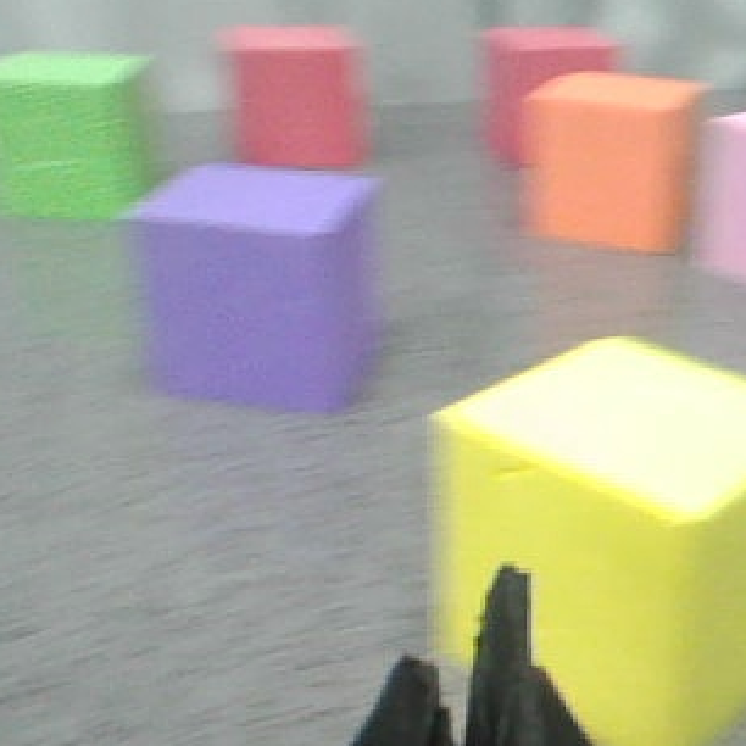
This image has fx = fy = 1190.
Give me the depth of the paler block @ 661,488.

0.216 meters

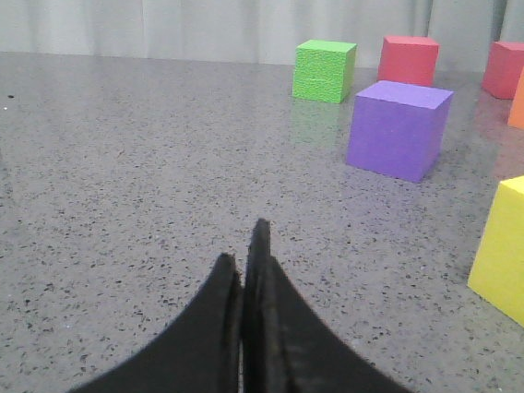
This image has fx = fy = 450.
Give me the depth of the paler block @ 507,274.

0.216 meters

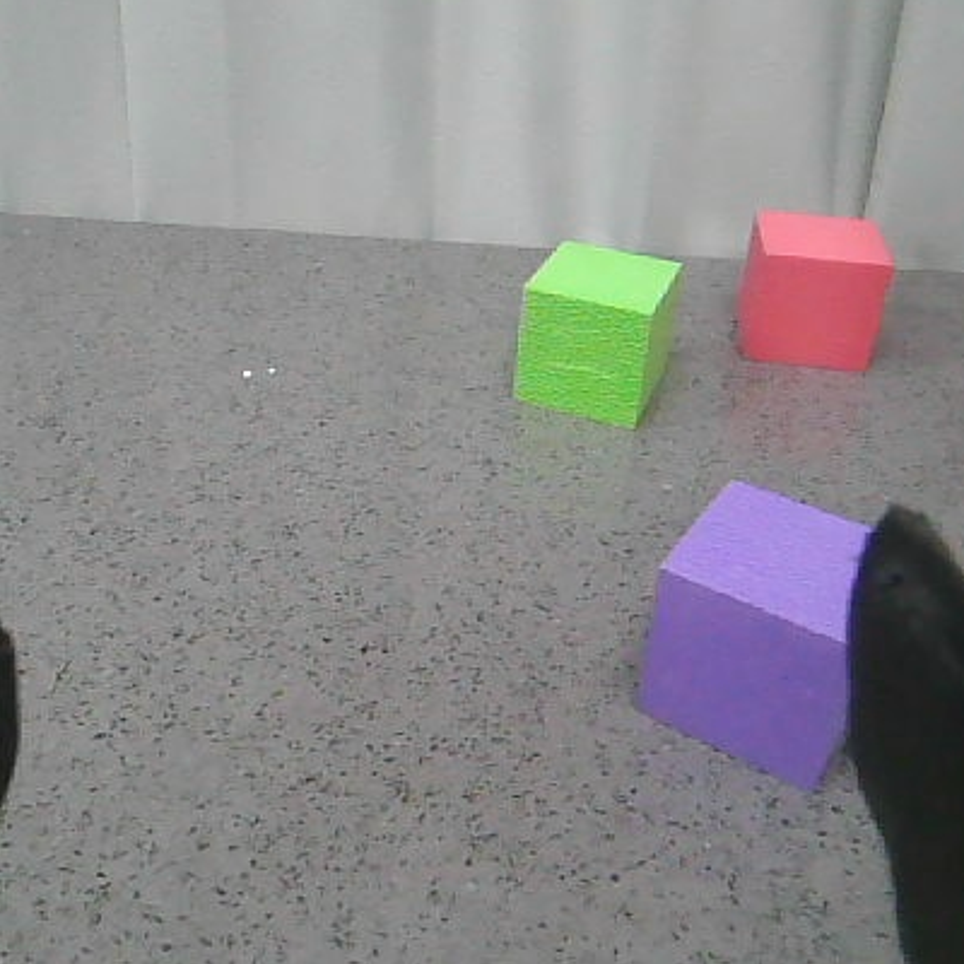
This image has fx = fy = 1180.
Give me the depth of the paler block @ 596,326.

0.526 meters

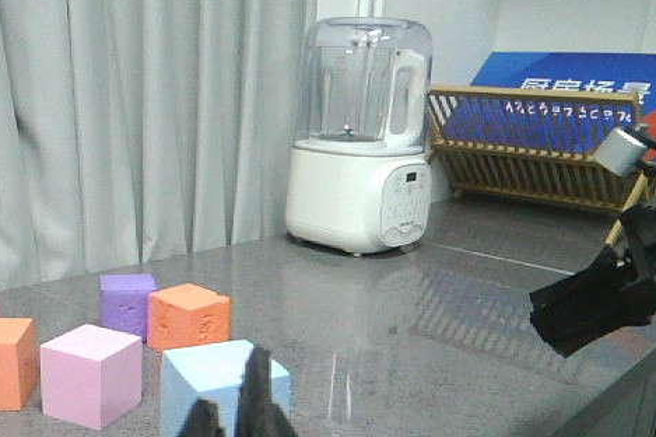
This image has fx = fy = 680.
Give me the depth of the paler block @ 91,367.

0.542 meters

